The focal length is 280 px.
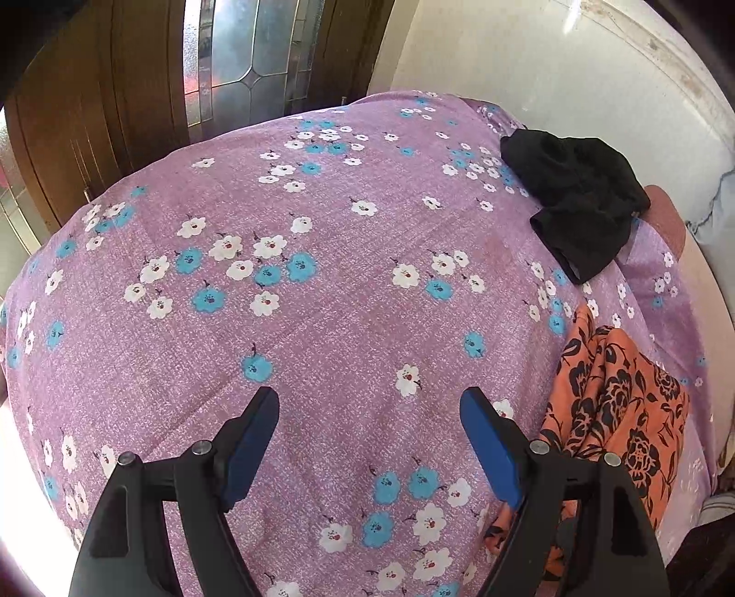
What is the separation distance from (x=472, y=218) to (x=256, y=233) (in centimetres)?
22.7

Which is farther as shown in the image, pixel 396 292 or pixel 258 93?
pixel 258 93

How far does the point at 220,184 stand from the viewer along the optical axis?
227mm

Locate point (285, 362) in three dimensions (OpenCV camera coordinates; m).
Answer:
(-0.049, 0.028, 0.165)

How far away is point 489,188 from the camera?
13.00 inches

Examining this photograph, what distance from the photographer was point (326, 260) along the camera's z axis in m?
0.212

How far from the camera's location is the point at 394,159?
312 mm

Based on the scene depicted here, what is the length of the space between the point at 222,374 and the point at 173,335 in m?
0.045

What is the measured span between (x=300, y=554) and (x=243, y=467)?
0.091m

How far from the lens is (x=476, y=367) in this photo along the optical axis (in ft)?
0.650

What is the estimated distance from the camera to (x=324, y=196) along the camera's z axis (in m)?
0.249

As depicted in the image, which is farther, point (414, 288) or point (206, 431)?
point (414, 288)

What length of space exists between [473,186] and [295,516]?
0.388 metres

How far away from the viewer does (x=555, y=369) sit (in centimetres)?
21.8

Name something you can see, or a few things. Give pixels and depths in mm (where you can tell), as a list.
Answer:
- orange cloth (615, 394)
- black garment (579, 206): 282 mm

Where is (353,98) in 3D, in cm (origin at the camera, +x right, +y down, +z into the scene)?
(-4.3, -71.2, 72.3)

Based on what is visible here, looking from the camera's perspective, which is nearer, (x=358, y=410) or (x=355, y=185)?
(x=358, y=410)

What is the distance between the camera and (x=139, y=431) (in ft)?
0.382
